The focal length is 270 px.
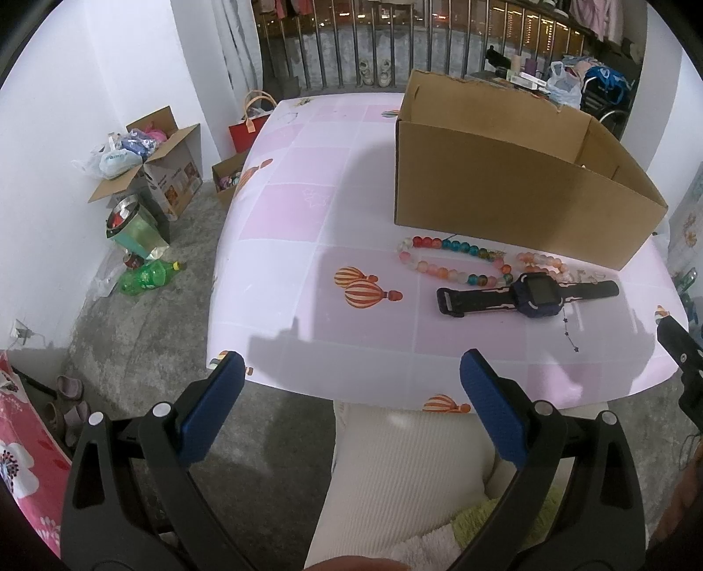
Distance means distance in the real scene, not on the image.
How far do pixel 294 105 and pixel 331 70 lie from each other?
1.914m

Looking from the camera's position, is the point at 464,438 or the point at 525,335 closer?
the point at 464,438

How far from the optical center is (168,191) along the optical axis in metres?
1.000

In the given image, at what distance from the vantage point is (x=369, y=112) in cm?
46.7

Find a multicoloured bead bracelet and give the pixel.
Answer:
(453, 259)

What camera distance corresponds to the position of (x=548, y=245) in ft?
0.753

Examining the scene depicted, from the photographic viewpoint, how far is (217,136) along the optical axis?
3.437ft

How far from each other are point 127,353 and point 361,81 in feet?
8.219

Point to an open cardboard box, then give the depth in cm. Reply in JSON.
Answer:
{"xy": [519, 185], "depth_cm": 18.6}

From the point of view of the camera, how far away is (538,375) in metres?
0.178

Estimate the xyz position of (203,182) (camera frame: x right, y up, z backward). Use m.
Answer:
(-0.823, 0.538, -1.247)

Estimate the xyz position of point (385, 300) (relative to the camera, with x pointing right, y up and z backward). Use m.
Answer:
(0.027, -0.017, -0.231)

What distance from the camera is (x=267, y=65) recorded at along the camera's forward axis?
172.7 centimetres

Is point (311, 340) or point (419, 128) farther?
point (311, 340)

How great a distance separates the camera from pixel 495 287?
8.87 inches

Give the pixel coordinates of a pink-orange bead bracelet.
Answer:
[543,262]

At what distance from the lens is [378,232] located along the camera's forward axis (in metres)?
0.275

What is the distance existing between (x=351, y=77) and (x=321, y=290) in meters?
2.410

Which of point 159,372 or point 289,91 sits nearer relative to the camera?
point 159,372

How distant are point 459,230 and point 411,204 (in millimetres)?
58

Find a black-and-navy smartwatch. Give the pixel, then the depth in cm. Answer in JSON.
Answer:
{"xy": [533, 294], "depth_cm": 18.0}
